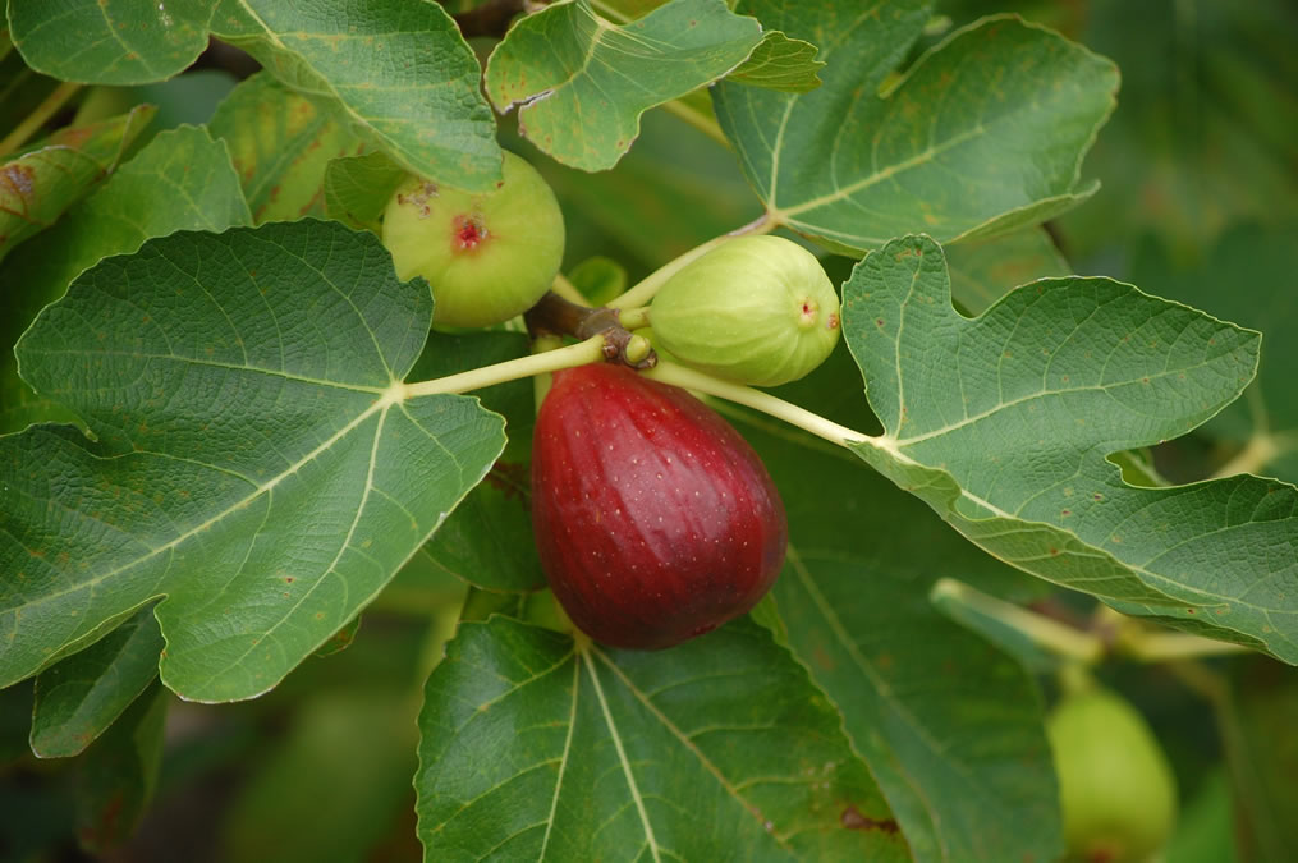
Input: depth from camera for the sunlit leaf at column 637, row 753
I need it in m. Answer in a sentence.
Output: In camera coordinates, the sunlit leaf at column 637, row 753 has a depth of 0.353 m.
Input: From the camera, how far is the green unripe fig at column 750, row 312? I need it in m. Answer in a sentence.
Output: Looking through the camera, the green unripe fig at column 750, row 312 is about 0.317 m away.
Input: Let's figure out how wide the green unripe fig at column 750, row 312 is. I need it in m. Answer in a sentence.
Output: The width of the green unripe fig at column 750, row 312 is 0.025 m.
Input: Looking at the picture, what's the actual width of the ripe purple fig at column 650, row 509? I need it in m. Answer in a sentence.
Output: Side to side, the width of the ripe purple fig at column 650, row 509 is about 0.041 m.
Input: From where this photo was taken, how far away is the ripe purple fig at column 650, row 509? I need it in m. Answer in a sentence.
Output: The range from the camera to the ripe purple fig at column 650, row 509 is 0.318 m.
